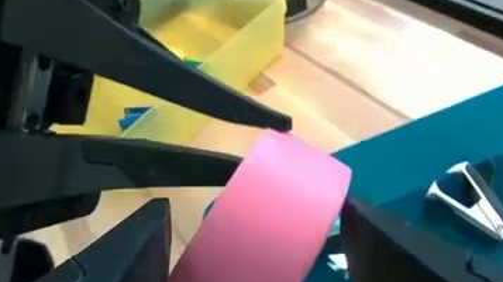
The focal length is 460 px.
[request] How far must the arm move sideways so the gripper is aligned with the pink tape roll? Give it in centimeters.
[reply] With respect to the gripper tips, the lateral displacement of the pink tape roll is 0.2 cm to the left.
